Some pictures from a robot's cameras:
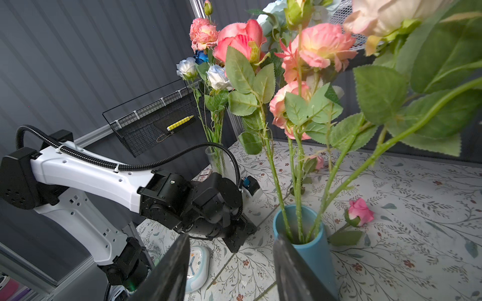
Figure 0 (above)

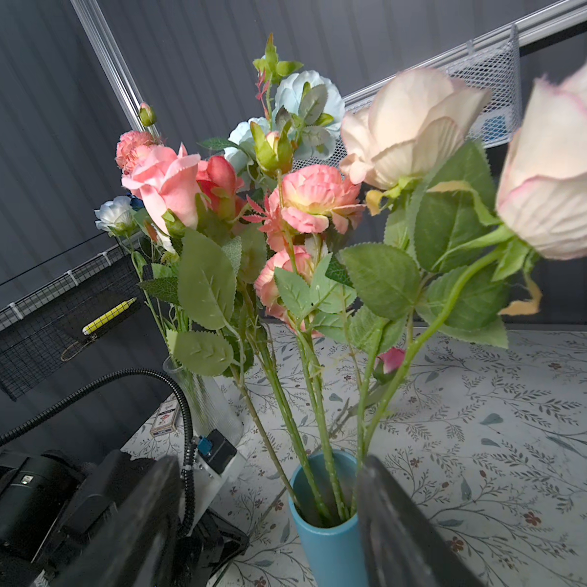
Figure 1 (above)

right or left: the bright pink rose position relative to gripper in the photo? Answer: left
